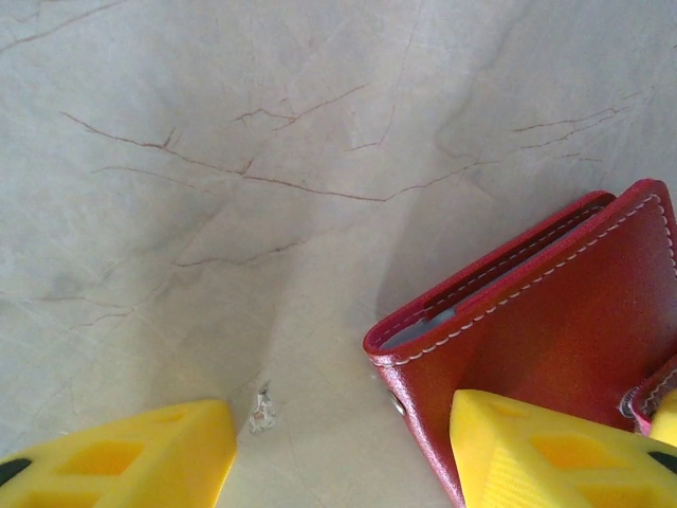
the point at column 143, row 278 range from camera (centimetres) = 7.9
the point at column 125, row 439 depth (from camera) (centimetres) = 7.0
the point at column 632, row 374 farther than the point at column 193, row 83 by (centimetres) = 3.0
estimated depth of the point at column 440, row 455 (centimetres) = 9.4
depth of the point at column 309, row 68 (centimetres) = 8.0
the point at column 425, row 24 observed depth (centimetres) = 8.5
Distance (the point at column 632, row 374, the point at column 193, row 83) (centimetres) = 12.1
